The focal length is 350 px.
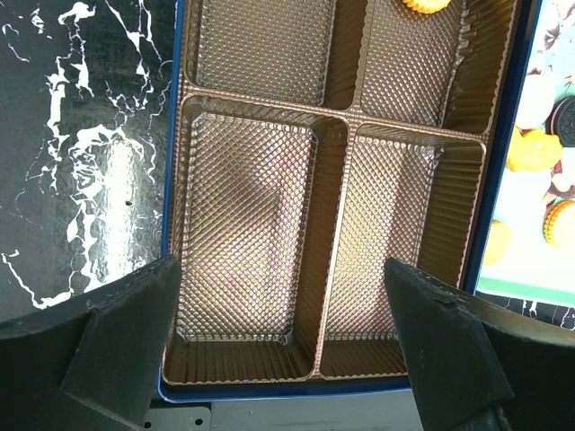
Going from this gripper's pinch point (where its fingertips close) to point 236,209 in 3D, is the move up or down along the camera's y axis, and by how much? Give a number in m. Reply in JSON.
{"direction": "up", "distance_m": 0.026}

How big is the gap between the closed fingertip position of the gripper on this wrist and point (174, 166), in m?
0.088

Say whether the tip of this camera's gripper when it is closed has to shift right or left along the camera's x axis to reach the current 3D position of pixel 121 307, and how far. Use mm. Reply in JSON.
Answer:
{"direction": "left", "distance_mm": 44}

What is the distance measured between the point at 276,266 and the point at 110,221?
4.90 inches

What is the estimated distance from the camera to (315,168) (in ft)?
0.835

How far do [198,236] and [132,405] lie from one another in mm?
151

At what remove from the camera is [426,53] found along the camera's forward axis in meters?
0.260

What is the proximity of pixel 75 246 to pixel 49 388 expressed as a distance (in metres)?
0.208

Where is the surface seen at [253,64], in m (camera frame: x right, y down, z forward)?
(-0.024, -0.104, 0.235)

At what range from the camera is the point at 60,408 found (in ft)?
0.235

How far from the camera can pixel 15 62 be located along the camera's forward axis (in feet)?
0.718

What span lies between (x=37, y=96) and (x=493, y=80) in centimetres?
30.0

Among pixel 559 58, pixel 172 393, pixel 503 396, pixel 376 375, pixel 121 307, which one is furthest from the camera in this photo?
pixel 559 58

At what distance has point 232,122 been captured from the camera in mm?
237

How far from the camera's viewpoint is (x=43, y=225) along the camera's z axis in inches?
9.43

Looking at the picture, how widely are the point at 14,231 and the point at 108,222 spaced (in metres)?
0.059

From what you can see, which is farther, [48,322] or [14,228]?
[14,228]

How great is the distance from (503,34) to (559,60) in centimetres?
12.0

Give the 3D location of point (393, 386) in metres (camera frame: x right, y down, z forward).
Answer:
(0.073, 0.117, 0.242)

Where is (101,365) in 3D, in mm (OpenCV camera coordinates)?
(-47, 36, 86)

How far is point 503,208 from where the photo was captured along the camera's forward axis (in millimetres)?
323

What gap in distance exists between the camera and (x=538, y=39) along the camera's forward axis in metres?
0.293

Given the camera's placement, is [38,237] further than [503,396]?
Yes

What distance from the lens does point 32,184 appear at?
0.766 ft

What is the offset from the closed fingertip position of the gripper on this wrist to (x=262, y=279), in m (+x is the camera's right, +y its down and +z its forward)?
(-0.018, 0.027, 0.116)

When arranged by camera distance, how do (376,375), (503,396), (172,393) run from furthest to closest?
(376,375)
(172,393)
(503,396)

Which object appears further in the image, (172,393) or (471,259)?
(471,259)
